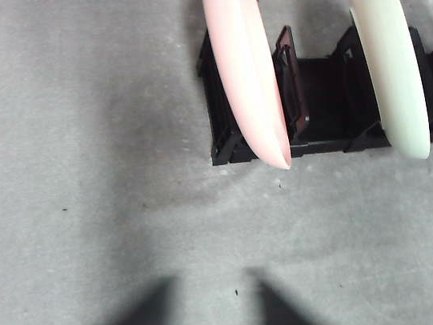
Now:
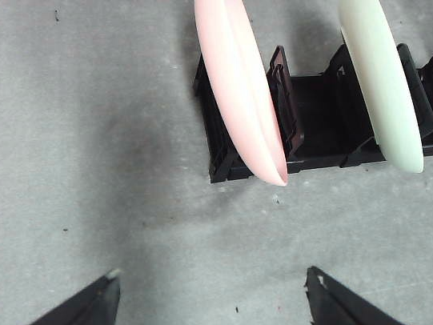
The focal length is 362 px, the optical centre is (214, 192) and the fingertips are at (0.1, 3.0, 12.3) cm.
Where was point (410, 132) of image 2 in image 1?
[418, 117]
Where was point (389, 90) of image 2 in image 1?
[398, 73]
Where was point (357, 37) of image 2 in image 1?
[368, 19]
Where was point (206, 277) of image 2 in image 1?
[206, 259]
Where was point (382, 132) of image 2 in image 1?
[390, 118]
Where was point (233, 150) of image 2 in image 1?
[237, 132]
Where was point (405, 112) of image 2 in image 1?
[414, 96]
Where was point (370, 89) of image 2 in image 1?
[379, 72]
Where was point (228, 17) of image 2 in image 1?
out of view
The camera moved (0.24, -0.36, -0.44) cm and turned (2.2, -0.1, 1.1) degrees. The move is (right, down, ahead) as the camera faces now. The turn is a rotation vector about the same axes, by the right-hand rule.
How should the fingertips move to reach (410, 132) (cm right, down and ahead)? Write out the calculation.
In image 1: (418, 117)
Lens distortion: small
Corrected for the turn = (418, 117) rotated by (-2.2, 0.1, -1.1) degrees = (416, 127)
Parallax in x = 416 - 410 = 6 px, too small to triangulate
Depth by eye ~ 29.4 cm
Right of the camera = (x - centre x) * depth / focal length = (410 - 214) * 29.4 / 362 = 15.9 cm
Down from the camera = (y - centre y) * depth / focal length = (132 - 192) * 29.4 / 362 = -4.9 cm
From the fingertips = (right, down, depth) - fingertips = (15.9, -4.9, 29.4) - (0.1, 3.0, 12.3) = (15.8, -7.9, 17.1) cm
Between the fingers? no
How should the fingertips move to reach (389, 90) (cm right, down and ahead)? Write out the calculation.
In image 1: (398, 73)
Lens distortion: small
Corrected for the turn = (398, 73) rotated by (-2.2, 0.1, -1.1) degrees = (394, 85)
Parallax in x = 394 - 389 = 5 px, too small to triangulate
Depth by eye ~ 28.4 cm
Right of the camera = (x - centre x) * depth / focal length = (389 - 214) * 28.4 / 362 = 13.7 cm
Down from the camera = (y - centre y) * depth / focal length = (90 - 192) * 28.4 / 362 = -8.0 cm
From the fingertips = (right, down, depth) - fingertips = (13.7, -8.0, 28.4) - (0.1, 3.0, 12.3) = (13.6, -11.0, 16.1) cm
Between the fingers? no
